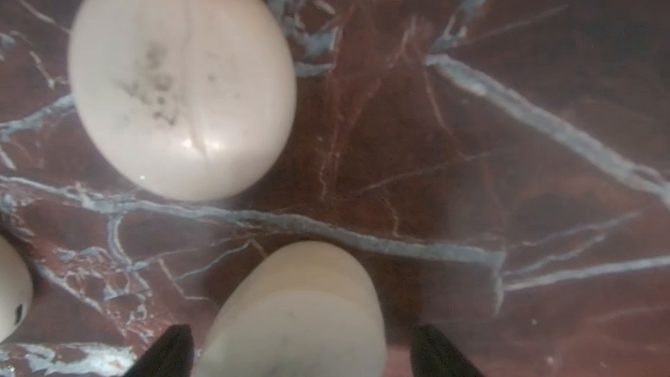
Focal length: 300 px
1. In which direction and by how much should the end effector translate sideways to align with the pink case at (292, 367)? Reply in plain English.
Centering the tool tip on the pink case at (292, 367) calls for a sideways translation of 0.2cm to the left.
